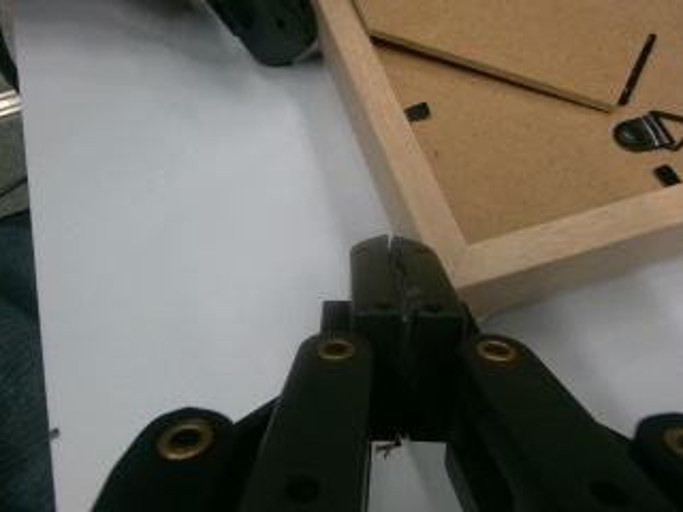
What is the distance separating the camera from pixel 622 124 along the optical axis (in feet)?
0.442

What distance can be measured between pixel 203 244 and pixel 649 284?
0.407 ft

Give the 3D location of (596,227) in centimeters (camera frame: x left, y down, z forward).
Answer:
(-5.6, -0.6, 10.2)

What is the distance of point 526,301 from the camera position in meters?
0.120

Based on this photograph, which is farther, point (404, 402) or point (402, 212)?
point (402, 212)

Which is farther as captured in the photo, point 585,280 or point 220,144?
point 220,144

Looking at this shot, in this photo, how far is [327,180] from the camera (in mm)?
146

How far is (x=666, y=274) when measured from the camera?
0.404ft

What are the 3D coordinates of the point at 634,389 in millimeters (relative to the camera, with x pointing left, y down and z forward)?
(-70, 32, 110)

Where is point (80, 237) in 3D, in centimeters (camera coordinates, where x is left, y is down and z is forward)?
(8.0, -0.6, 14.2)

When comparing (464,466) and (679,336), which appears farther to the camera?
(679,336)

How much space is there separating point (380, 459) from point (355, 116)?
0.096 meters

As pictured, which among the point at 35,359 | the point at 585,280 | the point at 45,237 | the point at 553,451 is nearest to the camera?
the point at 553,451

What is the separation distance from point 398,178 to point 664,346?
0.262 ft

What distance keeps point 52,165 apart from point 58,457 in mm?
96

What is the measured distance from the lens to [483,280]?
3.64 inches

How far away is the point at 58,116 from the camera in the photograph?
0.551ft

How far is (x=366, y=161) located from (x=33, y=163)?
0.375 feet

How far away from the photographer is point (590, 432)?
2.06 inches

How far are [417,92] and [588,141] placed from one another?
53mm

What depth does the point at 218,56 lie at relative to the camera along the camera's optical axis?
17.7cm

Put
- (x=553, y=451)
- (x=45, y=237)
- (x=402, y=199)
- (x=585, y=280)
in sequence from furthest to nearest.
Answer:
1. (x=45, y=237)
2. (x=585, y=280)
3. (x=402, y=199)
4. (x=553, y=451)

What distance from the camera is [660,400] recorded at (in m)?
0.109
